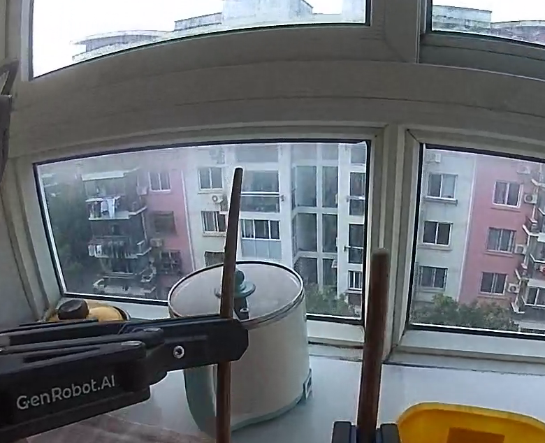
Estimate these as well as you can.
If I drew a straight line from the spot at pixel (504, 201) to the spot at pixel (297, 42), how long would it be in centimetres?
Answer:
About 35.0 cm.
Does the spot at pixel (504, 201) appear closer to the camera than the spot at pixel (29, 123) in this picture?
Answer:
Yes.
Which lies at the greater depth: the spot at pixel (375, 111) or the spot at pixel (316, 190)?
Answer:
The spot at pixel (316, 190).
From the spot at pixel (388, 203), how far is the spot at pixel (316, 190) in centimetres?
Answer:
About 12.6 cm.
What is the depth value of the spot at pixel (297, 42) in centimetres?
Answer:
About 50.5 cm.
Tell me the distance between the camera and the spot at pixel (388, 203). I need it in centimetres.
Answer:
About 53.2 cm.
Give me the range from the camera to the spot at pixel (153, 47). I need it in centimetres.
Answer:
About 56.9 cm.
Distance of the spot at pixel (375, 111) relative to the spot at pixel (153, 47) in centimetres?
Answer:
About 32.6 cm.
